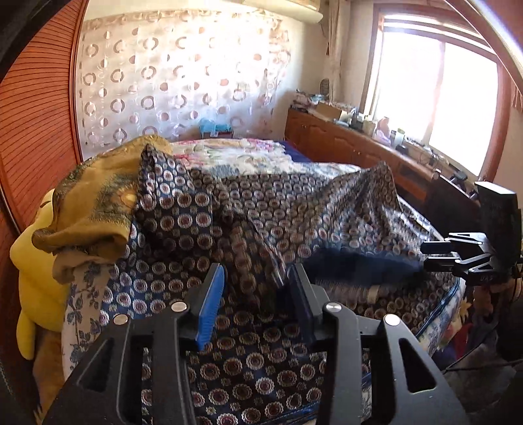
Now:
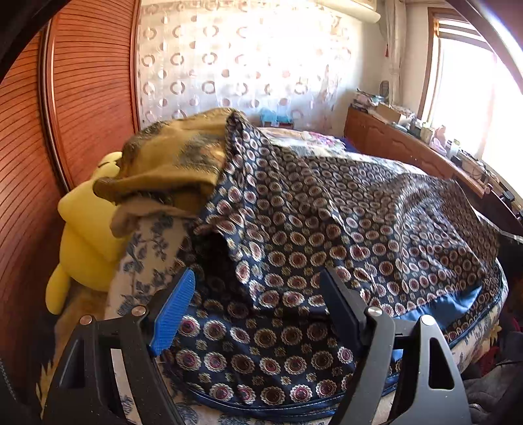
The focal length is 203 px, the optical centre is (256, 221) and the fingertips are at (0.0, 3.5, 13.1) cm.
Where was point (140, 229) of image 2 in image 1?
[75, 279]
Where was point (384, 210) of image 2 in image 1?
[306, 226]
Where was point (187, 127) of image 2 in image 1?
[107, 166]
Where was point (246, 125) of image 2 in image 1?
[158, 157]
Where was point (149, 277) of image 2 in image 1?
[88, 326]
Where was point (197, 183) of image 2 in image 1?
[110, 235]
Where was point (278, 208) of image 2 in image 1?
[193, 241]
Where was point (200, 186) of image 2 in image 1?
[113, 237]
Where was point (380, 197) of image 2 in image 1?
[304, 211]
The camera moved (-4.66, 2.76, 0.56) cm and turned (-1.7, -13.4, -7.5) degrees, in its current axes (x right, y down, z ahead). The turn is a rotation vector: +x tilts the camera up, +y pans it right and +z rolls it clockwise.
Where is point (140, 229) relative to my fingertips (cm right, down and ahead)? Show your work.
Same point in image 1: (75, 279)
Lens distortion: too large to triangulate
Depth by eye ≈ 19.5 cm
Right of the camera ≈ -12.6 cm
Down from the camera ≈ 0.9 cm
From the fingertips = (right, down, depth) - fingertips = (-12.6, 0.9, 19.5) - (0.0, 3.5, 13.1) = (-12.6, -2.6, 6.4) cm
Between the fingers? no
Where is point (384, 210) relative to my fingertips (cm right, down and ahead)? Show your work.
Same point in image 1: (306, 226)
Lens distortion: too large to triangulate
Depth by eye ≈ 22.2 cm
Right of the camera ≈ 16.4 cm
Down from the camera ≈ -1.3 cm
From the fingertips = (right, down, depth) - fingertips = (16.4, -1.3, 22.2) - (0.0, 3.5, 13.1) = (16.4, -4.8, 9.1) cm
Between the fingers? no
